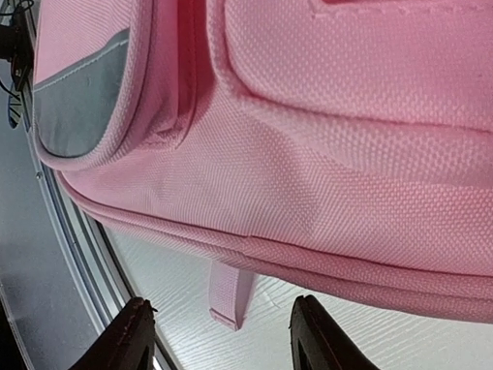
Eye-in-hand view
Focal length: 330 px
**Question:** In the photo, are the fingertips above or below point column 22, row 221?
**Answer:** below

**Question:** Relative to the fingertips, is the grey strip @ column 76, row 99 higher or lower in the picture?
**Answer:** higher

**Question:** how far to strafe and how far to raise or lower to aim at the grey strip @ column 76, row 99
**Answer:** 1.8 inches to the left, 2.3 inches up

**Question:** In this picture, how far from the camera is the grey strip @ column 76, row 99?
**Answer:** 3.6 inches

